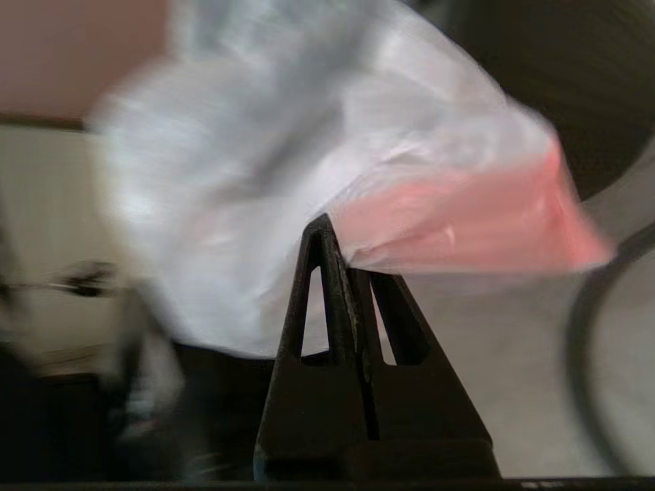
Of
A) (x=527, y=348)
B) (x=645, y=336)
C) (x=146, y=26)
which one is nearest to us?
(x=645, y=336)

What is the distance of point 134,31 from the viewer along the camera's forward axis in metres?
0.706

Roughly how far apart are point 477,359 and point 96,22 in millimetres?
729

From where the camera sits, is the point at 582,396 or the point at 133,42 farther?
the point at 133,42

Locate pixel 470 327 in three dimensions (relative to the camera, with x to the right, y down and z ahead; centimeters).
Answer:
(13.8, 8.0, 43.1)

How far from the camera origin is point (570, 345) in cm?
36.0

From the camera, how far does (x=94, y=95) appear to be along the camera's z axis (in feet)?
2.436

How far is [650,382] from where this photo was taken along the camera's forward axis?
12.54 inches

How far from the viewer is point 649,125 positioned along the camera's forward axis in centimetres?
31.0

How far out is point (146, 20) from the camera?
70.6cm

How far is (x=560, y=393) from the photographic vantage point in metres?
0.367

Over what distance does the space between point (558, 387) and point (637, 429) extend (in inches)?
2.28

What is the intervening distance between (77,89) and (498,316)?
0.742 m

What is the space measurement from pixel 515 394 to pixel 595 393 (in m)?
0.068

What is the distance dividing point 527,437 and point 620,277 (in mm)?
164

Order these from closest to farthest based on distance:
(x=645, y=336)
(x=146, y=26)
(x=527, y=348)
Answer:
(x=645, y=336), (x=527, y=348), (x=146, y=26)

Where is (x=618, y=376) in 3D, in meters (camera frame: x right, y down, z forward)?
(0.217, 0.098, 0.334)

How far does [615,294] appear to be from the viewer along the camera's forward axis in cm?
33.2

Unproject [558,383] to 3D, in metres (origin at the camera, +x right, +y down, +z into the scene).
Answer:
(0.191, 0.115, 0.369)

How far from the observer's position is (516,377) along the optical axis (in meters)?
0.397

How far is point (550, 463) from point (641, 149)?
26.3 cm

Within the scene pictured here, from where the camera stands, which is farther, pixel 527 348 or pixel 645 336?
pixel 527 348

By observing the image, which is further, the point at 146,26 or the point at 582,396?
the point at 146,26
